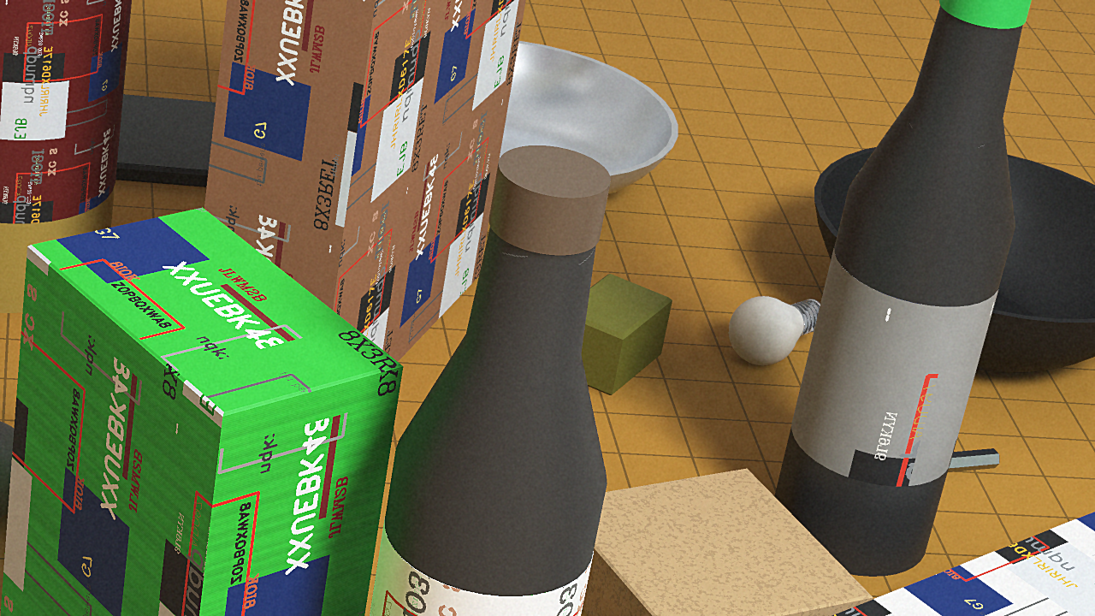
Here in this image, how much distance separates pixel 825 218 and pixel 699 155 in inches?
6.47

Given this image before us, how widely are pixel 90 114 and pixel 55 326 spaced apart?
0.254 m

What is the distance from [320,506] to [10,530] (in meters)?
0.123

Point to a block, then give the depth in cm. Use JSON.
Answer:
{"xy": [622, 332], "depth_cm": 104.5}

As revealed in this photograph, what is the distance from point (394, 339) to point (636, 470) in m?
0.110

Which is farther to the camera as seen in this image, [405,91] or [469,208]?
[469,208]

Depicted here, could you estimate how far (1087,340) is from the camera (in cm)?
108.0

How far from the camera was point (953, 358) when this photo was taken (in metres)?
0.932

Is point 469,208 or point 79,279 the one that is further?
point 469,208

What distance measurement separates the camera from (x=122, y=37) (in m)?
1.018

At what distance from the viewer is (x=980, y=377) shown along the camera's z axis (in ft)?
3.673

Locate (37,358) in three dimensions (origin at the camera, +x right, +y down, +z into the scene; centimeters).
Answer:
(-15.2, 1.5, 78.8)

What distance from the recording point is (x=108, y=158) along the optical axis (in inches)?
40.88

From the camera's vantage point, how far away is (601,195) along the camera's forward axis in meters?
0.690

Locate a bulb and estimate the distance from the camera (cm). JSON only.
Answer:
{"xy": [770, 328], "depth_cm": 108.0}

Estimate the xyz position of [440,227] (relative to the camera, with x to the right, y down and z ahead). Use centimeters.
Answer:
(-4.3, -3.2, 105.0)

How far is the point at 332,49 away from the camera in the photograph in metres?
0.911

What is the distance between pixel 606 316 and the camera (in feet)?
3.459

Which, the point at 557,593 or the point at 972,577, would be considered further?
the point at 972,577
